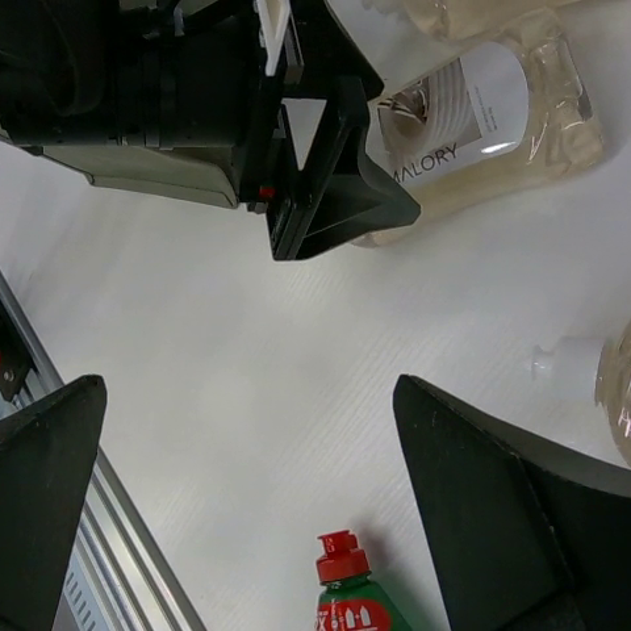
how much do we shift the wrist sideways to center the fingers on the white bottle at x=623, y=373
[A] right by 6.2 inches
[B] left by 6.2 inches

A

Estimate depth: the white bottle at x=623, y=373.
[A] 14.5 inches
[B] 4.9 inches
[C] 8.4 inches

C

